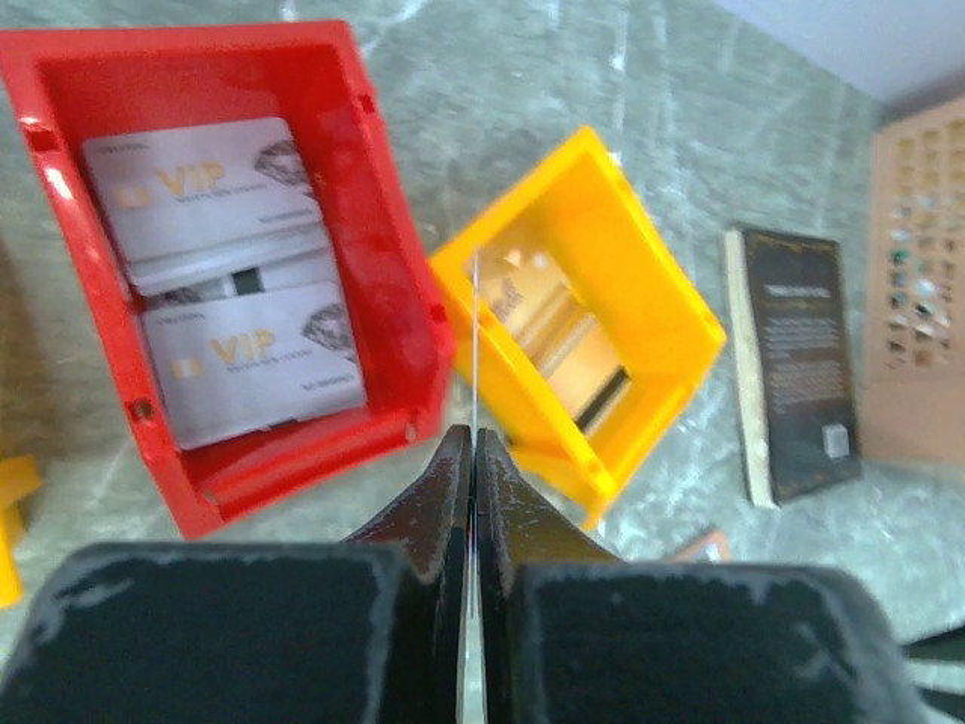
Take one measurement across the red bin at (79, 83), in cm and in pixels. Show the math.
Real span ~ 18.0 cm
Edges: (166, 28), (331, 474)
Span in pixels = sqrt((331 - 166)**2 + (474 - 28)**2) = 476 px
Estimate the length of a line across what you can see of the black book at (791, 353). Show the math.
Real span ~ 20.4 cm
Edges: (779, 233), (805, 493)
Span in pixels = sqrt((805 - 779)**2 + (493 - 233)**2) = 261 px
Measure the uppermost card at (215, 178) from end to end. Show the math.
Real span ~ 8.6 cm
Edges: (102, 203), (301, 160)
Span in pixels = sqrt((301 - 102)**2 + (203 - 160)**2) = 204 px
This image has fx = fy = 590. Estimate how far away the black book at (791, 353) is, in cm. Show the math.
Depth = focal length * real span / span in pixels = 590 * 20.4 / 261 = 46.1 cm
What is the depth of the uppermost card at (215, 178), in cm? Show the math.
Depth = focal length * real span / span in pixels = 590 * 8.6 / 204 = 24.9 cm
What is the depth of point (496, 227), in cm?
26.2
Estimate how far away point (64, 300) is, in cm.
24.7
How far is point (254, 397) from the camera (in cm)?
26.8
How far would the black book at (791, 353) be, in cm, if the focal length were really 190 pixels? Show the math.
Depth = focal length * real span / span in pixels = 190 * 20.4 / 261 = 14.9 cm
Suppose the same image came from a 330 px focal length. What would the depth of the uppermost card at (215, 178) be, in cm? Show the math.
Depth = focal length * real span / span in pixels = 330 * 8.6 / 204 = 13.9 cm
